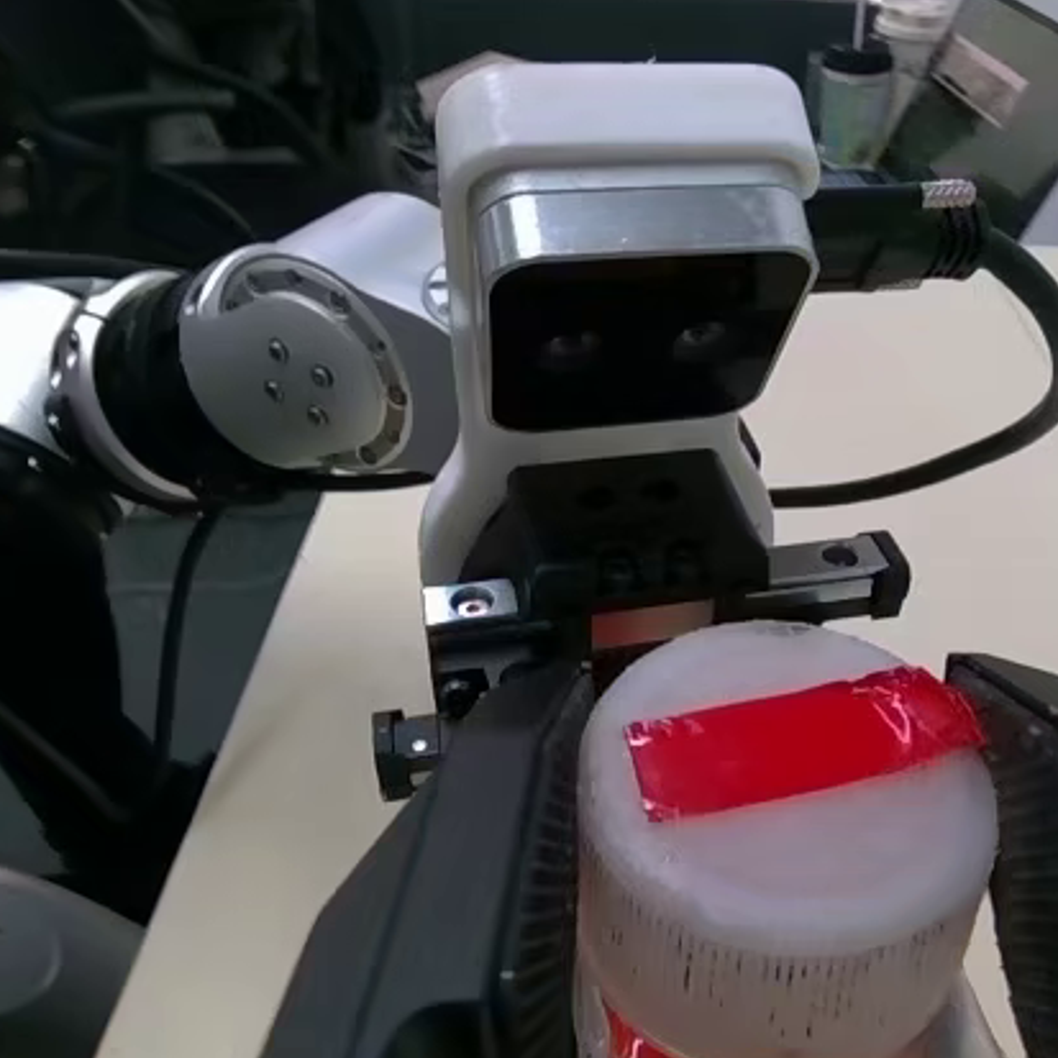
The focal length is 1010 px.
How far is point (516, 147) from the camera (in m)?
0.107
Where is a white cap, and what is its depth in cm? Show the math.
Location: (777, 941)
Opposite edges: (585, 853), (992, 853)
Span in pixels = 992 − 585 = 407 px
Physical span ≈ 3.4 cm
Distance from the camera = focal length × physical span / span in pixels = 1010 × 3.4 / 407 = 8.4 cm
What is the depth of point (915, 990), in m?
0.083
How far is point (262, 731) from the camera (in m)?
0.355
